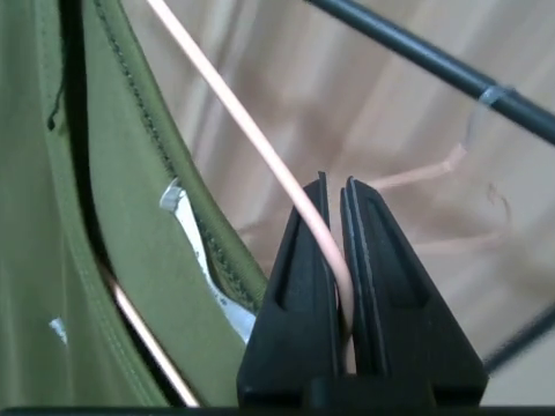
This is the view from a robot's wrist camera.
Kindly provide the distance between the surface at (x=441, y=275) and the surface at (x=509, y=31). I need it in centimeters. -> approximately 39.7 cm
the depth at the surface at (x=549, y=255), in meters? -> approximately 0.538 m
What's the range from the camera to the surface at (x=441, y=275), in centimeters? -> approximately 64.0 cm
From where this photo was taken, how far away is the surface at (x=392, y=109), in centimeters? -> approximately 54.3 cm
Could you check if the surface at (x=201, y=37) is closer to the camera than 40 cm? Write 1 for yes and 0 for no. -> 0
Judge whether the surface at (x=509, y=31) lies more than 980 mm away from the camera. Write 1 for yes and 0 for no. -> 0
